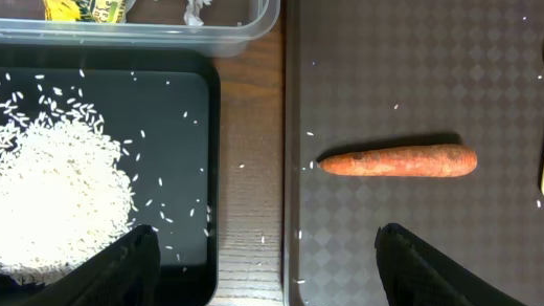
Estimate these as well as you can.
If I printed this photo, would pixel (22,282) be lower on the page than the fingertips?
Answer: Yep
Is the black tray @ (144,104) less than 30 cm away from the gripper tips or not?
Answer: Yep
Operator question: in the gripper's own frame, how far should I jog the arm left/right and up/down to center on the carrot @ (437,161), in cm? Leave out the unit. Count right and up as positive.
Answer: (13.8, -7.5)
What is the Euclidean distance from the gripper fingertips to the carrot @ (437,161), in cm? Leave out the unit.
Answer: 22.4
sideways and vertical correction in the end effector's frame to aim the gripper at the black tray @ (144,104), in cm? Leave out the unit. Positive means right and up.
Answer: (-9.6, -3.4)
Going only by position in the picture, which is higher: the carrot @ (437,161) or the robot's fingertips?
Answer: The carrot @ (437,161)
